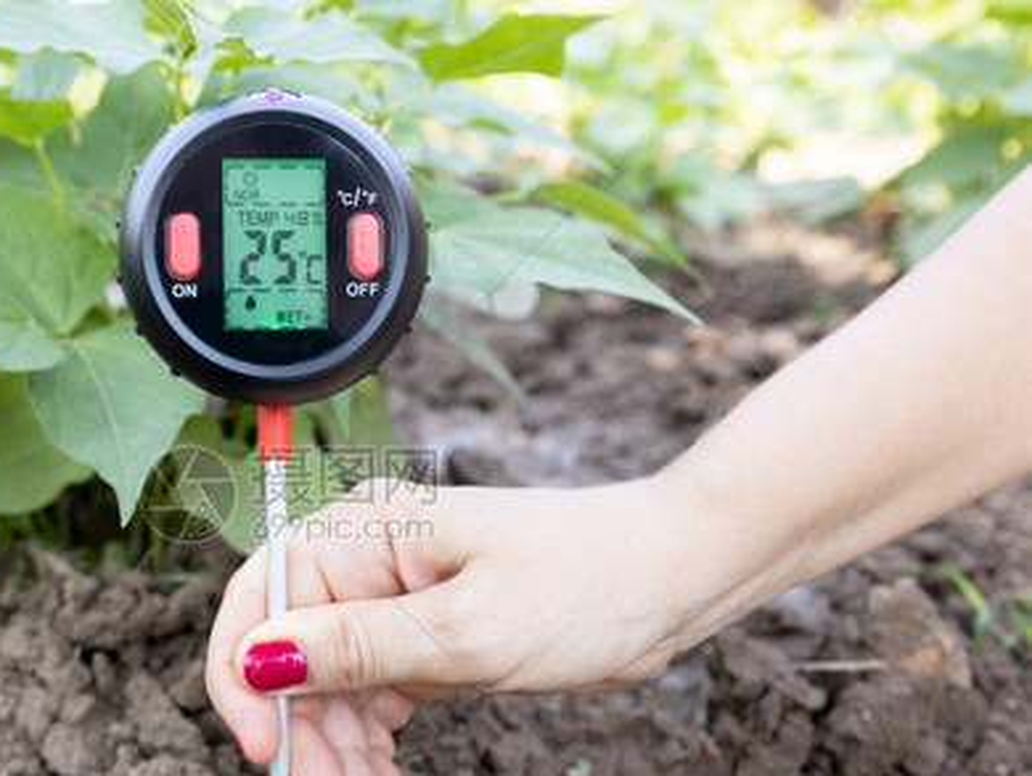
Estimate how far from the lens the black meter housing is. Answer in centimetres. Number only.
50.8
Need depth of the spot at pixel (856, 700) from the camera. Answer in centimetres. Number only.
63.3
how far between the black meter housing located at (273, 250) and the spot at pixel (805, 711)
Answer in centimetres. Number only.
25.0
Is the spot at pixel (895, 663) at less than 30 cm from the camera? (yes/no)
no
Could you work out the distance between the spot at pixel (948, 750) and the spot at pixel (856, 700) (centimetres)? Number only.
3.3
If I'm looking through this camera, how far away is the spot at pixel (805, 711) (centimetres)? Number only.
63.7
Along the viewing direction, how far away is the spot at pixel (948, 750) (centimetres)? Number only.
63.3
